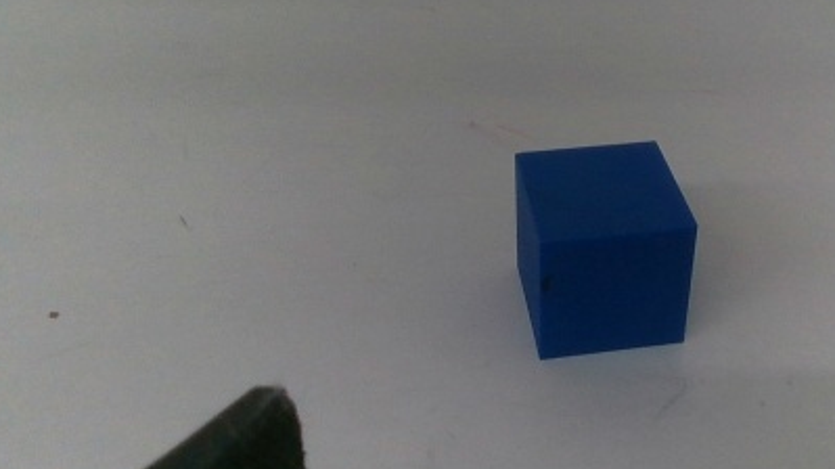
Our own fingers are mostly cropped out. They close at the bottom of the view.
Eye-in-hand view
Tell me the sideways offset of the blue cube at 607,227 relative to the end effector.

right by 1.4 cm

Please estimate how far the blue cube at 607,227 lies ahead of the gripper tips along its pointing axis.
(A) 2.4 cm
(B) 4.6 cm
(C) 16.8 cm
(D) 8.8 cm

C

